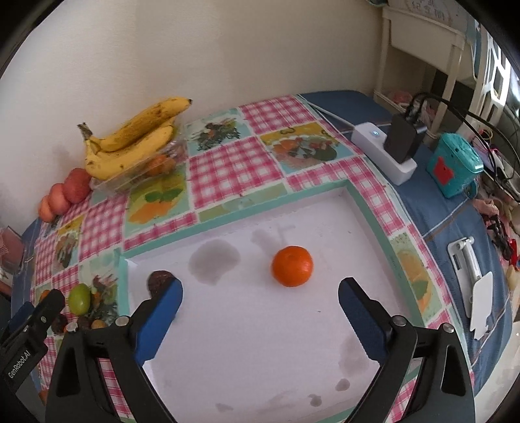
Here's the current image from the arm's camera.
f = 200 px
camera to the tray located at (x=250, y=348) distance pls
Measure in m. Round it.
Looks like 0.17 metres.

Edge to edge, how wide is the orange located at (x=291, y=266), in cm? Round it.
Maybe 4 centimetres.

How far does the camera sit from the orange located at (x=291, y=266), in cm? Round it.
About 17 centimetres from the camera.

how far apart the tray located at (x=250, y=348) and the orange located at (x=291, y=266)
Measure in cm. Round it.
approx 9 centimetres

